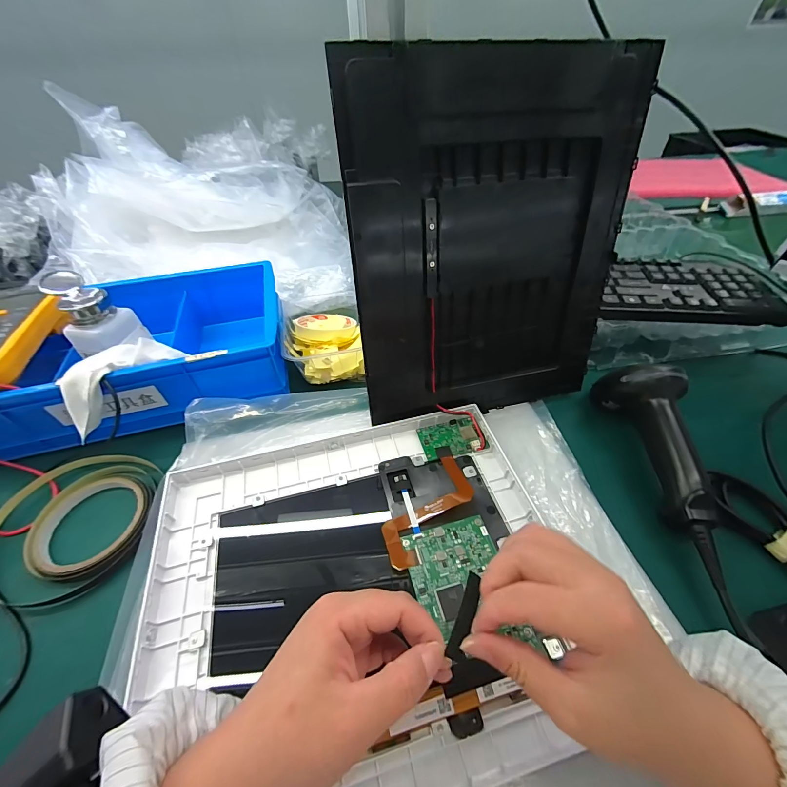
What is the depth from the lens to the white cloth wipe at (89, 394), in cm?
33.5
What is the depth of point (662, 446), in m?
0.299
